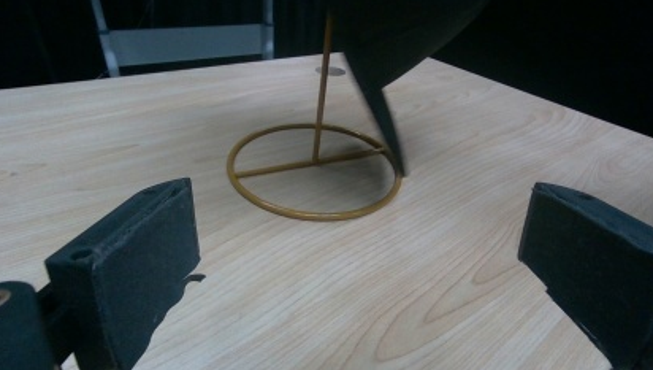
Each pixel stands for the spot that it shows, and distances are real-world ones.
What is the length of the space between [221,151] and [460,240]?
22.7 cm

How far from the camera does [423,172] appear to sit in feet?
1.085

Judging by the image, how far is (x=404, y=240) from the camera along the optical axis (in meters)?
0.251

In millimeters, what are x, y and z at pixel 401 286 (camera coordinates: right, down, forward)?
(47, 64, 217)

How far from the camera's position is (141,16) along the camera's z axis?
1.666 meters

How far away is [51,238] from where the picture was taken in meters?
0.224

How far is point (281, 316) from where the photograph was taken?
192mm

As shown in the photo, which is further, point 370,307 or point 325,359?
point 370,307

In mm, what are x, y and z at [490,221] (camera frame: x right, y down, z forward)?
(133, 30, 279)

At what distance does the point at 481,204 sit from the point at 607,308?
244 mm

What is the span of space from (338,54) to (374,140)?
0.353 meters

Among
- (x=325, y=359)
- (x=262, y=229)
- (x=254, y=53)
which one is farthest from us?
(x=254, y=53)

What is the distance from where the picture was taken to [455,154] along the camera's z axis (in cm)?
36.7

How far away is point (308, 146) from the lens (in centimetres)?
35.0

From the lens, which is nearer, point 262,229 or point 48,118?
point 262,229

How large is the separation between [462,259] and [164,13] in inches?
76.94

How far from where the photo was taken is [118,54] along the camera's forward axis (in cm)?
149.8

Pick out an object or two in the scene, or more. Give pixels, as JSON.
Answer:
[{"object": "thin gold wire stand", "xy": [314, 170]}]
